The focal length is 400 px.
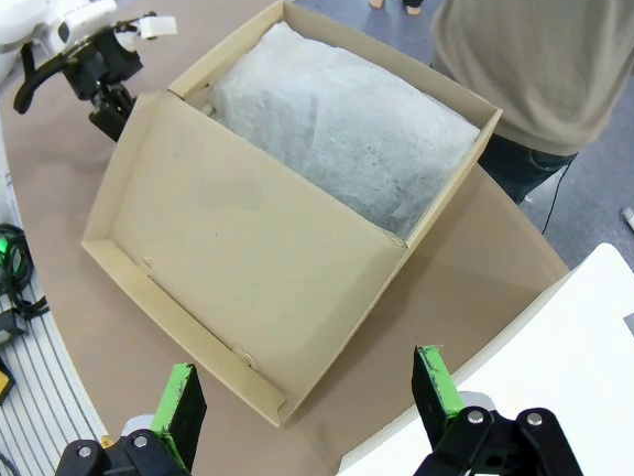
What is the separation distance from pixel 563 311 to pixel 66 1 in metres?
0.619

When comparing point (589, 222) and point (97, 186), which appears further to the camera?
point (589, 222)

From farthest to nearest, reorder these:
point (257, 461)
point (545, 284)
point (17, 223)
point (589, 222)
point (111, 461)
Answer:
point (589, 222) → point (17, 223) → point (545, 284) → point (257, 461) → point (111, 461)

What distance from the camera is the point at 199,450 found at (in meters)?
0.393

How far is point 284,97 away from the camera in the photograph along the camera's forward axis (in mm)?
462

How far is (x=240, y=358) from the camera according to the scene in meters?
0.429

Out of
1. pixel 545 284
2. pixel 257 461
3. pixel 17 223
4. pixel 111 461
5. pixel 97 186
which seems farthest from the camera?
pixel 17 223

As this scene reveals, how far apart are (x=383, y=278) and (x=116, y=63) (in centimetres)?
39.4

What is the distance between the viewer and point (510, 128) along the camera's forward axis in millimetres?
633

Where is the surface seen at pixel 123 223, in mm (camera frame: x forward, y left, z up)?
(470, 248, 21)

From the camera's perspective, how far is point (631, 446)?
340 mm

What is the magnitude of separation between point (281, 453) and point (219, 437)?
0.236ft

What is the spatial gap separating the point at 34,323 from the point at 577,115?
3.309ft

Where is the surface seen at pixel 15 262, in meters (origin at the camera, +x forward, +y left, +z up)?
(0.628, 0.596, -0.042)

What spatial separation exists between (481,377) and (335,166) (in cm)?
27.4

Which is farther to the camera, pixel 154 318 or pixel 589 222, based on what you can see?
pixel 589 222

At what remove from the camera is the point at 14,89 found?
0.641 metres

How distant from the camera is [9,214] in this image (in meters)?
0.688

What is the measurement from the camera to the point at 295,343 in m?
0.400

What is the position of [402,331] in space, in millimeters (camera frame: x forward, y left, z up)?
(435, -97, -105)

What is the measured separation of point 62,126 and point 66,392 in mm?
460

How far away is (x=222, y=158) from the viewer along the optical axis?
0.405 meters

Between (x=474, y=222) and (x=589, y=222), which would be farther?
(x=589, y=222)
